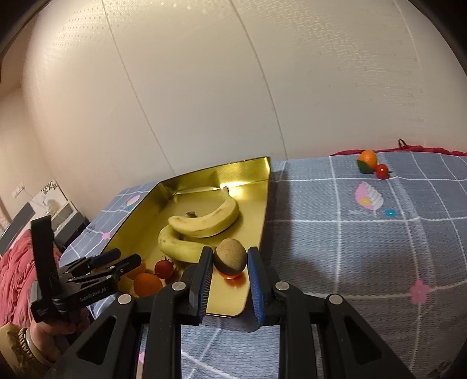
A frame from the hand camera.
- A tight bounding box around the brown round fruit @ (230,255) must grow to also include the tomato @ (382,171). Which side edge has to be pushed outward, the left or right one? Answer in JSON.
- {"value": "right"}
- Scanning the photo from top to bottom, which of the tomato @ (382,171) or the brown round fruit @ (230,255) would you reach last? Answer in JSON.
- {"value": "the brown round fruit"}
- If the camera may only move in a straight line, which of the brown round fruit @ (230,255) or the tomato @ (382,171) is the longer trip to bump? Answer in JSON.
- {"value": "the tomato"}
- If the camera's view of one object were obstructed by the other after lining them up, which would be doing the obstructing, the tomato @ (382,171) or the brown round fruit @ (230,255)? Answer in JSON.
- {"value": "the brown round fruit"}
